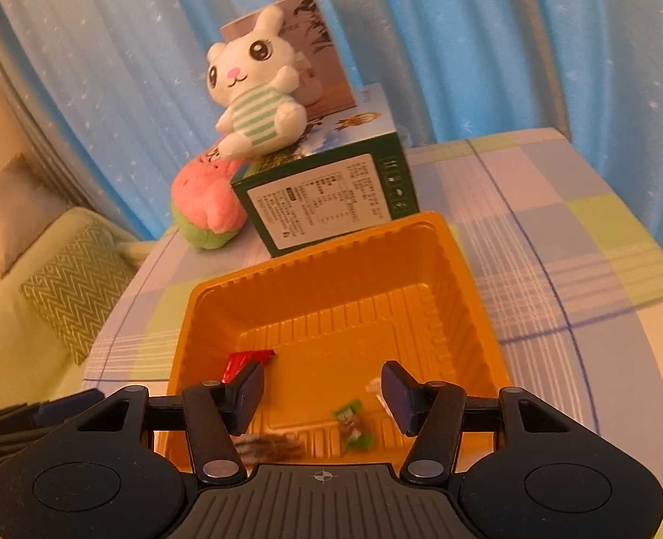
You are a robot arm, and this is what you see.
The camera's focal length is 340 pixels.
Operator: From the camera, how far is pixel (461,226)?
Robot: I'd estimate 15.5 in.
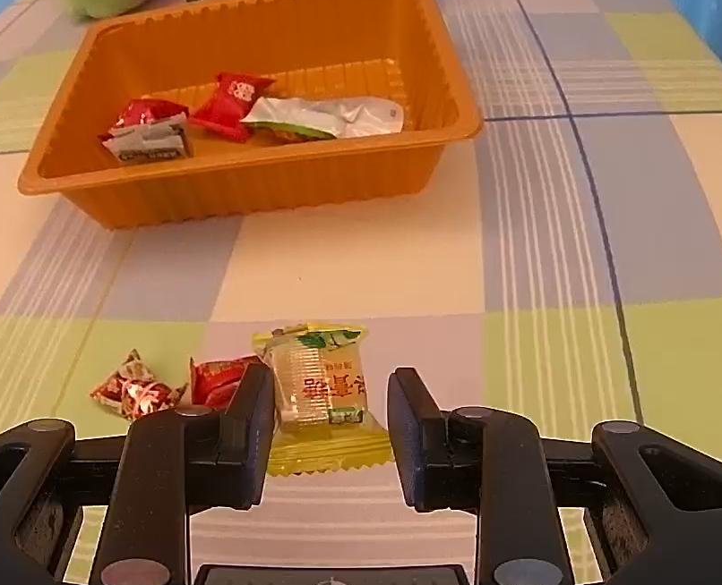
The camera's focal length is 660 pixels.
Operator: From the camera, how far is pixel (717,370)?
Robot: I'd estimate 11.8 in.
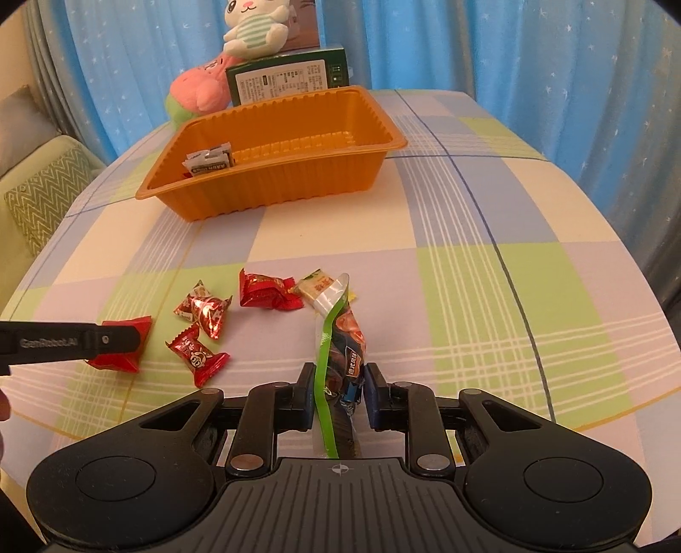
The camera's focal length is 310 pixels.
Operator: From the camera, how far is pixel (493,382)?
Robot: I'd estimate 7.0 in.
